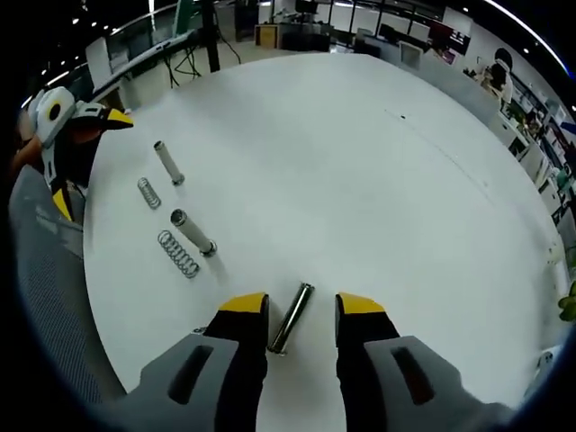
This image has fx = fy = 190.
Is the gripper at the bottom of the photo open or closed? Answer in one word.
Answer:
Open
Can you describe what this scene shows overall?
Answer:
A two-fingered gripper with yellow tips reaches over a white table holding metal pins and coil springs. Another gripper with yellow tips is visible at the left edge. Behind the table is an office or lab space with desks, equipment and bright ceiling lights.
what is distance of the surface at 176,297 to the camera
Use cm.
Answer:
Depth: 12.7 cm.
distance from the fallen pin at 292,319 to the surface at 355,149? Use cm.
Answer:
About 20.4 cm.
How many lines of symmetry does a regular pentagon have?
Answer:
A regular pentagon has five lines of symmetry.
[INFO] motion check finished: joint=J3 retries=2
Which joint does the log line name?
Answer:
Joint J3
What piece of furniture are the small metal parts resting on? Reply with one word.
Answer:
Table
